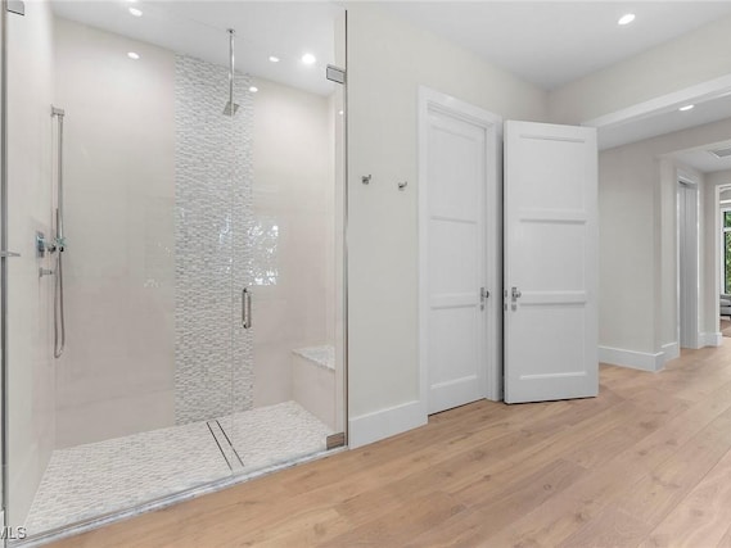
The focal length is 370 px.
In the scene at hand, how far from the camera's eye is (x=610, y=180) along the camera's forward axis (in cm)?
478

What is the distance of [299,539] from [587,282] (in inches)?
121

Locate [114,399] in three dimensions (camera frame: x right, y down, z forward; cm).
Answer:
(-168, 84, 237)

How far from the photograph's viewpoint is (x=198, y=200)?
2.58 metres

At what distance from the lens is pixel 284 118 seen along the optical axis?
2.78m

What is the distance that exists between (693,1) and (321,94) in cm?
259

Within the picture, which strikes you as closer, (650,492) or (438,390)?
(650,492)

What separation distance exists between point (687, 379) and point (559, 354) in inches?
69.4

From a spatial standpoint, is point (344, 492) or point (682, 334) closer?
point (344, 492)

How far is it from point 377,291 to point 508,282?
1322 mm

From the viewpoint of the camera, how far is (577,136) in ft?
10.9

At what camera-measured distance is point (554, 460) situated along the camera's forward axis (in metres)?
2.23

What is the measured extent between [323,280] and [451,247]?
1120mm

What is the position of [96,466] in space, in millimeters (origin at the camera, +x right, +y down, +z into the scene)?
(-1570, 1124, 2055)

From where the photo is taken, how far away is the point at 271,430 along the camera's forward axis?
2.53m

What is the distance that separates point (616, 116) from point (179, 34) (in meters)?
3.57

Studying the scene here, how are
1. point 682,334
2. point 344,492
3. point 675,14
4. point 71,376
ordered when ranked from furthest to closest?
1. point 682,334
2. point 675,14
3. point 71,376
4. point 344,492

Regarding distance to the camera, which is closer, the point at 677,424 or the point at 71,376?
the point at 71,376

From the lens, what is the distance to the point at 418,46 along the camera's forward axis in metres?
2.74

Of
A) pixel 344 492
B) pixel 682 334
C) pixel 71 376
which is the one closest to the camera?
pixel 344 492

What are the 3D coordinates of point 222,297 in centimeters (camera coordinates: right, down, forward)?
(-104, 17, 260)

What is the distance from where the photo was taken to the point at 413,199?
107 inches

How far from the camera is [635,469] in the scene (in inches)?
84.0
